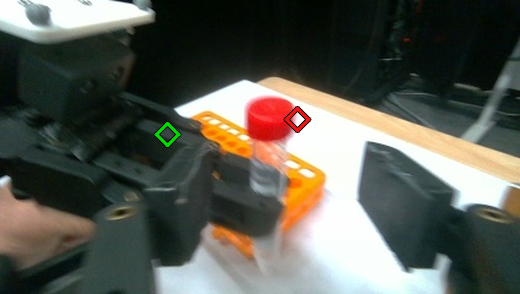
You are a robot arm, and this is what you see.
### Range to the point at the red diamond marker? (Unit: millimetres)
around 497mm

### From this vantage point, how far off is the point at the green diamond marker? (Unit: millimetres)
around 153mm

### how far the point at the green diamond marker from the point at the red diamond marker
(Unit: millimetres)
around 368mm

